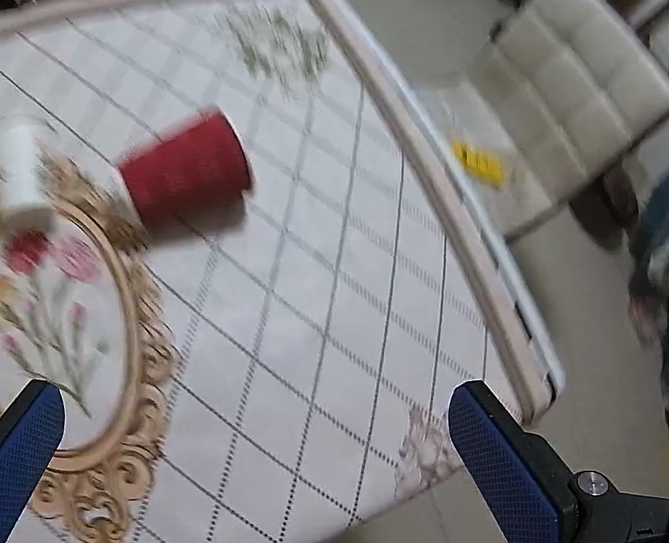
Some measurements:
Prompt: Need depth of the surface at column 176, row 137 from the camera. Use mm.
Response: 362 mm.

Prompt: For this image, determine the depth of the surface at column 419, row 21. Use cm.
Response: The depth is 188.2 cm.

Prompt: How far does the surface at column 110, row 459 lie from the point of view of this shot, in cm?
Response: 31.9 cm.

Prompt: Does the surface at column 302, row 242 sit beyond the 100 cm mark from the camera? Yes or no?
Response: no

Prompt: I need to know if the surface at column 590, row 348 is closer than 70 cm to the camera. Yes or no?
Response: no

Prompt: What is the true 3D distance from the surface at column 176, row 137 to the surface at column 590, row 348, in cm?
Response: Approximately 157.9 cm.

